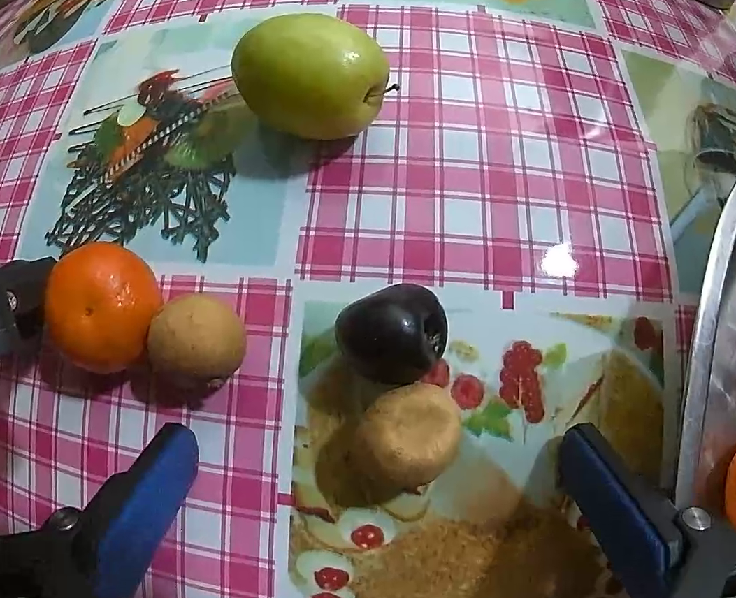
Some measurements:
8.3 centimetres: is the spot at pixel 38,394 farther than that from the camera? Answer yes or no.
Yes.
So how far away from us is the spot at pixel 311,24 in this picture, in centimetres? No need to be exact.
10 centimetres.
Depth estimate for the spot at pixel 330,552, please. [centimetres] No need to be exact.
10 centimetres.
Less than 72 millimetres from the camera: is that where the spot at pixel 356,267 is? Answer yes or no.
No.
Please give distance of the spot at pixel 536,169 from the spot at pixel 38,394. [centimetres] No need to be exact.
18 centimetres.
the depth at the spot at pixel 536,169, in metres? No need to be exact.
0.13 metres.
